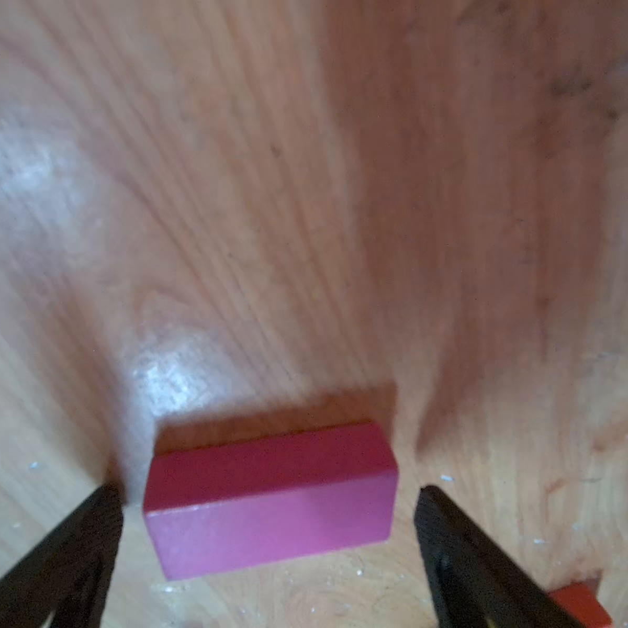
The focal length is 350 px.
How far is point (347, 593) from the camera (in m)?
0.13
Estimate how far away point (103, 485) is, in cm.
9.1
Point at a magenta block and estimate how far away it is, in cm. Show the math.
Pixel: (265, 500)
Edges: (145, 521), (397, 479)
Span in the image = sqrt((397 - 145)**2 + (521 - 479)**2) = 255 px
Actual span ~ 5.9 cm
Distance = focal length * actual span / span in the image = 350 * 5.9 / 255 = 8.1 cm
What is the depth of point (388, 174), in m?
0.07
